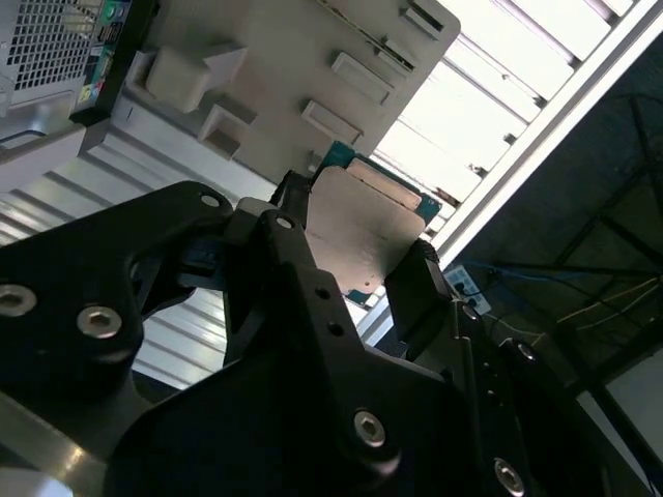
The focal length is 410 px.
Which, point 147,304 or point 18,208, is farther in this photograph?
point 18,208

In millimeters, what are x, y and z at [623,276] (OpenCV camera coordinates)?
(993, 107, 1374)

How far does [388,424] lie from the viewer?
2.57 inches

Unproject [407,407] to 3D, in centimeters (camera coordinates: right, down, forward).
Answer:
(1.5, 3.1, 7.9)

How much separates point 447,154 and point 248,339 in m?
0.346

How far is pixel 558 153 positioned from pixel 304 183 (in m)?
1.294

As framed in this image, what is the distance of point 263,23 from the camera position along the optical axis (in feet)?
1.113

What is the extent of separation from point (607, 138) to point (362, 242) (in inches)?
52.96

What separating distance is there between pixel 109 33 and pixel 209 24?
0.078 m

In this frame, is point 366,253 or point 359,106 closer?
point 366,253

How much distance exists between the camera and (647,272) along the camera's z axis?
122.0cm

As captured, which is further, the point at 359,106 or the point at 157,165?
the point at 157,165

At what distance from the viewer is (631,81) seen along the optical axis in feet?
3.655

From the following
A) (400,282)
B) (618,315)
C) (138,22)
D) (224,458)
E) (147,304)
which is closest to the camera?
(224,458)

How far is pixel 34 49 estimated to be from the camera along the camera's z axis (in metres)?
0.248

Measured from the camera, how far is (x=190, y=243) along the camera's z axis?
0.328 ft

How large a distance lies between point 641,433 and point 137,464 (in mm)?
1453

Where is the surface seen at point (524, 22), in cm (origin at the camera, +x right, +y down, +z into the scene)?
(16.3, -18.8, 34.0)

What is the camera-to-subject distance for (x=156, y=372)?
54.8cm

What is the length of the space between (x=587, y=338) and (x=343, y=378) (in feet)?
5.765

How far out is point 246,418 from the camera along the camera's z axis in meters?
0.065

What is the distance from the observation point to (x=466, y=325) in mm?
112

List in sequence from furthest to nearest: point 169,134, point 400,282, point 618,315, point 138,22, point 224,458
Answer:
point 618,315, point 169,134, point 138,22, point 400,282, point 224,458
